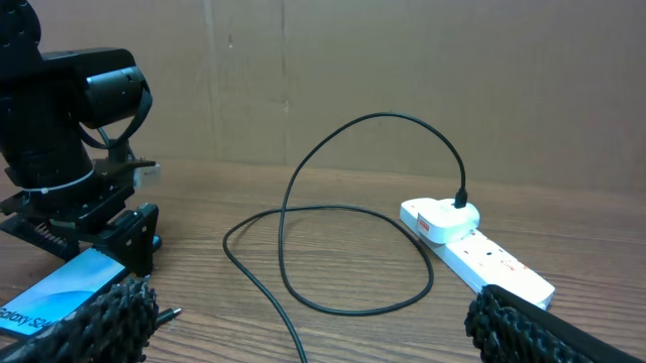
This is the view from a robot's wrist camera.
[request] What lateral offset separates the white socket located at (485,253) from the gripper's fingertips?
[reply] 18.1 cm right
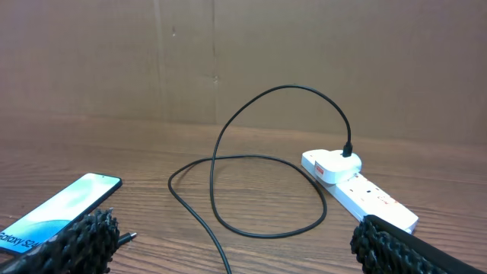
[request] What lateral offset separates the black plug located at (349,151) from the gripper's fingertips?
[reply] 16.9 cm right
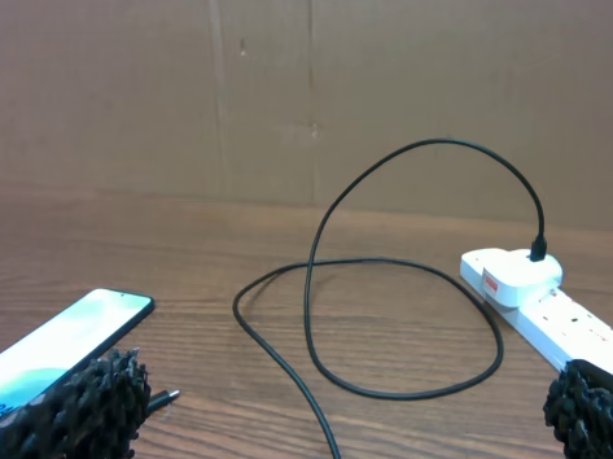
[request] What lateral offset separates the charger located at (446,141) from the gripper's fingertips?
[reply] 8.5 cm right
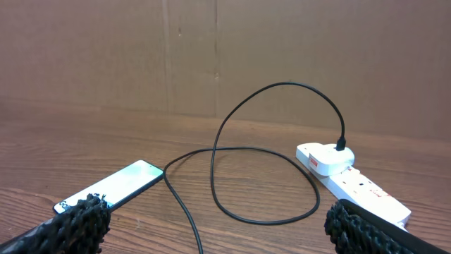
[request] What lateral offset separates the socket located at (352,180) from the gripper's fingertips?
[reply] 20.5 cm right
